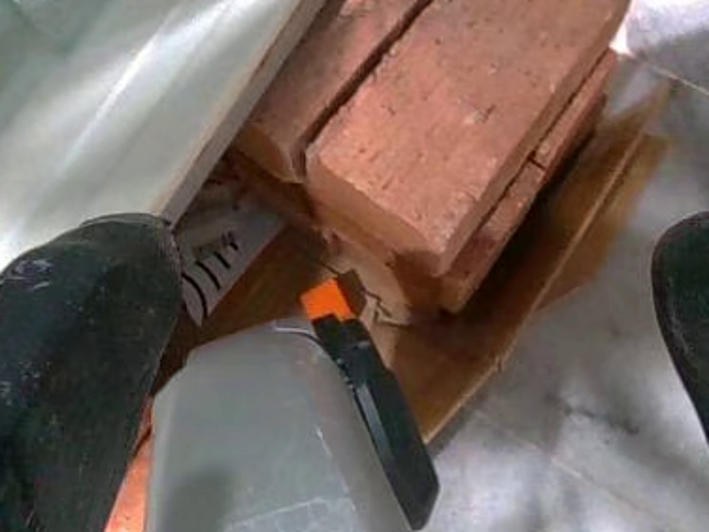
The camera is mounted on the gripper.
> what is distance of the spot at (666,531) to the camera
54.8 centimeters
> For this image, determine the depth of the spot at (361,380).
26.4 centimeters
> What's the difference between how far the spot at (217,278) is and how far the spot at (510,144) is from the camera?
19.4 centimeters
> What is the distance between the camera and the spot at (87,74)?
38.0 centimeters
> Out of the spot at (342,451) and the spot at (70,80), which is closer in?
The spot at (342,451)
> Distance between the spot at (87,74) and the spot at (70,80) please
0.9 centimeters
